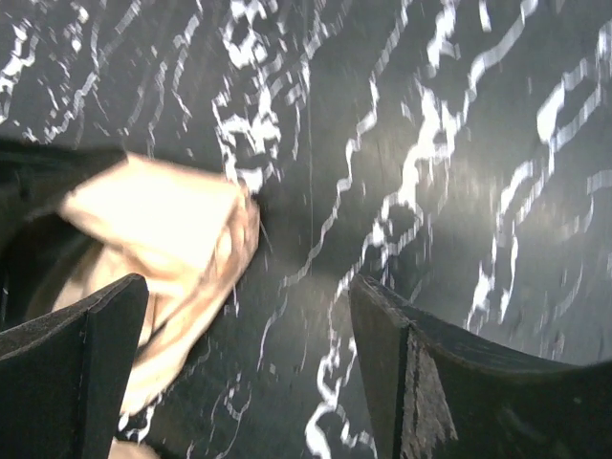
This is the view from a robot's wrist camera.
Looking through the camera, pixel <240, 351> is about two hundred seventy-six millimetres away.
By my estimate, pixel <485, 40> is two hundred thirty-five millimetres from the camera.
Measured from the camera, the closer of pixel <27, 358> and pixel <243, 142> is pixel <27, 358>.
From pixel <506, 166> to pixel <404, 158> it is fifty-four millimetres.
The depth of pixel <319, 300> is two hundred sixty-two millimetres.
By my estimate, pixel <404, 158> is two hundred forty-seven millimetres from the camera.
